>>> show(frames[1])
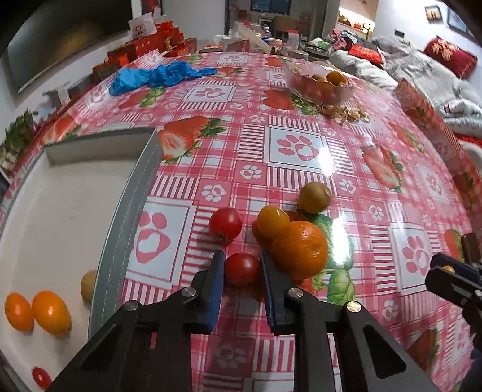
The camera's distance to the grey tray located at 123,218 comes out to 0.116 m.
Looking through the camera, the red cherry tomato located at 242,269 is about 0.107 m away.
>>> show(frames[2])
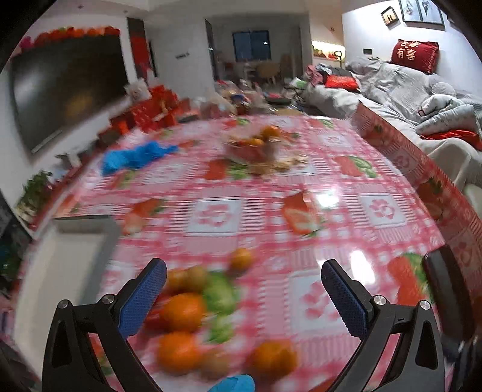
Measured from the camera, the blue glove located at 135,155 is 0.421 m away.
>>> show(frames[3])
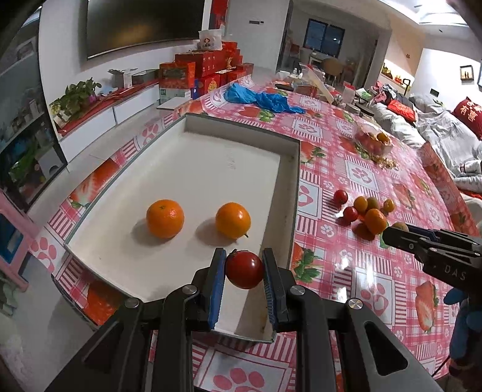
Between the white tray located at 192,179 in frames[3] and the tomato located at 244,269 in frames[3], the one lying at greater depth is the white tray.
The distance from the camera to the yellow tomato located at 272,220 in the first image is 0.128 m.
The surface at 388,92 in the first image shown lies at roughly 0.413 m from the camera.
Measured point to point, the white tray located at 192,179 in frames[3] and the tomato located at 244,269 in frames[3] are 0.174 m apart.
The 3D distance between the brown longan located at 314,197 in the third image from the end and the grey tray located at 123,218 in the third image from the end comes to 0.141 m.
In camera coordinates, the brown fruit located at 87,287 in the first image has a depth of 0.085 m.
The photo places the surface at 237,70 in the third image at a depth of 2.236 m.
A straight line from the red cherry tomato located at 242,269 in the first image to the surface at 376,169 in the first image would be 0.203 m long.
